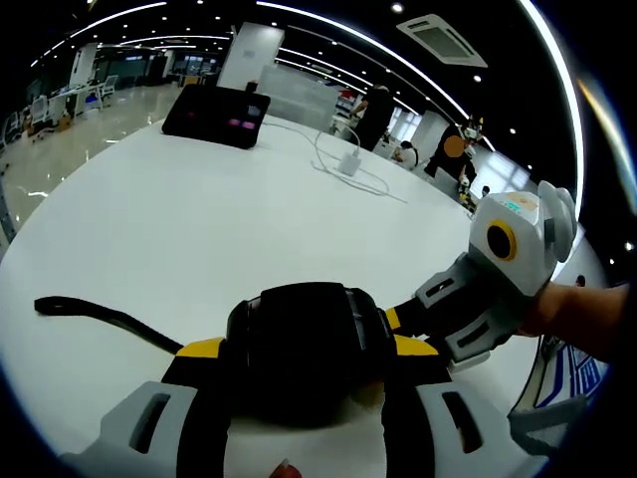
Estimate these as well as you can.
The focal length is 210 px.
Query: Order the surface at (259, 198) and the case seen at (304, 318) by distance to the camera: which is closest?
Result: The case seen at (304, 318), by the look of it.
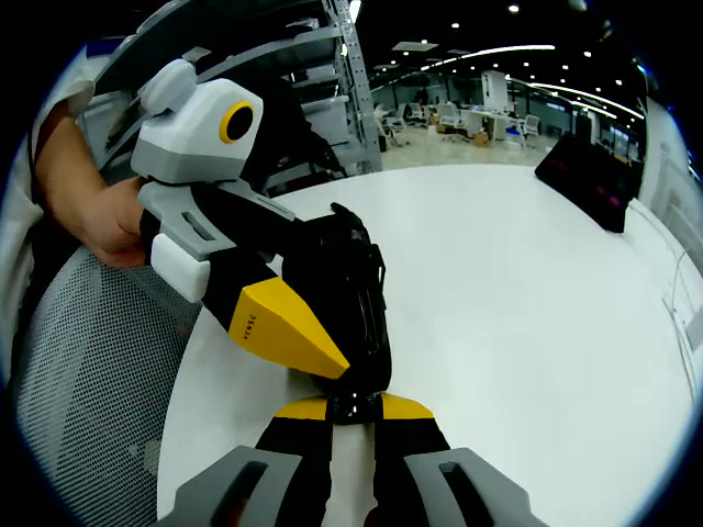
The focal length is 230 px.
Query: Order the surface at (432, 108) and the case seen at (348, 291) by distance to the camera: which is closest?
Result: The case seen at (348, 291), by the look of it.
